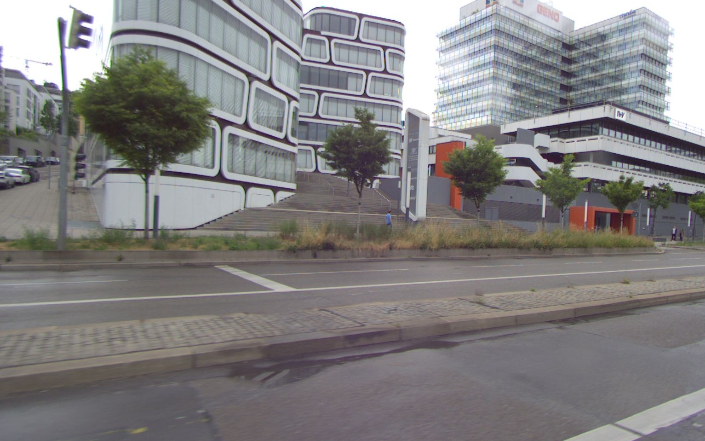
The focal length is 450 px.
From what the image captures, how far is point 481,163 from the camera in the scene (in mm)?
24053

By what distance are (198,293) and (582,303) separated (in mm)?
7494

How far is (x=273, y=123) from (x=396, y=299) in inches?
1118

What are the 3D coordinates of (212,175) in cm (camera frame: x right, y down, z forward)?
(-848, -266, 2832)

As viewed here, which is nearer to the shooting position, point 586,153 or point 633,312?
point 633,312

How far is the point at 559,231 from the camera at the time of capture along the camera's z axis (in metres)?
29.5

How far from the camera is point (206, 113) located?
17.1 metres

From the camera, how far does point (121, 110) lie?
15.1 m

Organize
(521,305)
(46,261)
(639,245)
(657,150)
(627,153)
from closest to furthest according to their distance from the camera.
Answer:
1. (521,305)
2. (46,261)
3. (639,245)
4. (627,153)
5. (657,150)

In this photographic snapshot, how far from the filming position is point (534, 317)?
718 cm

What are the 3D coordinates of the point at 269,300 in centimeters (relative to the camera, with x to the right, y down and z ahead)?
(-156, 145, 866)

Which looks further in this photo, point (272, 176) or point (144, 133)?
point (272, 176)

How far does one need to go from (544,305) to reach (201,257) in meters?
12.2

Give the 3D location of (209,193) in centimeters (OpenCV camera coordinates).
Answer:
(-856, -156, 2778)

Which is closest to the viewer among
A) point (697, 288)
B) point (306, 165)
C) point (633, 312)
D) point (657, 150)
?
point (633, 312)

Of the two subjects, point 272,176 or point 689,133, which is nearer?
point 272,176

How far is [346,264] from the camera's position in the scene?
16488 mm

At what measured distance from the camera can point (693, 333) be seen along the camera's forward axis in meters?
6.44

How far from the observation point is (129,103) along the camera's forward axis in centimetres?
1537

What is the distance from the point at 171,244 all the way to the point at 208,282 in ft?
20.6

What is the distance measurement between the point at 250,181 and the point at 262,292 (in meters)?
23.4

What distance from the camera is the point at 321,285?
10.9m

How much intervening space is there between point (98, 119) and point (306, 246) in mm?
8195
